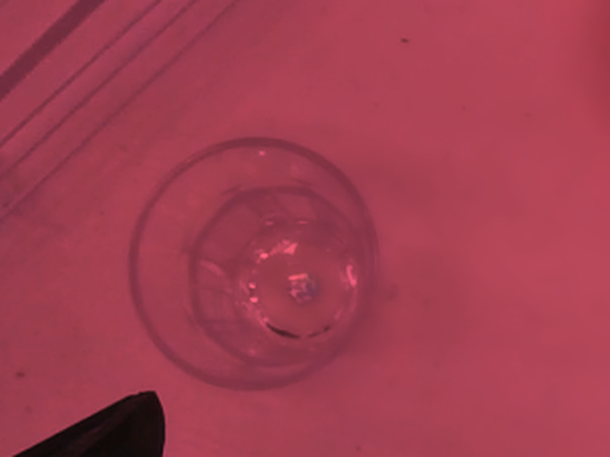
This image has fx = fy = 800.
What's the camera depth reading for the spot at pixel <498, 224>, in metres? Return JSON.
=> {"estimate_m": 0.334}
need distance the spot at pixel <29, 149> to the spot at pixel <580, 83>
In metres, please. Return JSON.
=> {"estimate_m": 0.247}
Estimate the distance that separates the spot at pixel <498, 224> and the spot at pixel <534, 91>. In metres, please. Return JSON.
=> {"estimate_m": 0.060}
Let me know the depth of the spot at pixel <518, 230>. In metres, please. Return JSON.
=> {"estimate_m": 0.332}
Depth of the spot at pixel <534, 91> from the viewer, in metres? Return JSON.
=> {"estimate_m": 0.341}
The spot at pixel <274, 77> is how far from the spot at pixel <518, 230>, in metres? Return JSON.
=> {"estimate_m": 0.127}
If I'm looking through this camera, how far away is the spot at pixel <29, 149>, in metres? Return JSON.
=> {"estimate_m": 0.377}
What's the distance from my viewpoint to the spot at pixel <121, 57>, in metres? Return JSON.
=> {"estimate_m": 0.378}
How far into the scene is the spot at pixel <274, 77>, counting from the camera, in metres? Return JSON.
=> {"estimate_m": 0.363}
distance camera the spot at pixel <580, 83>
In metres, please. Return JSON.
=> {"estimate_m": 0.338}
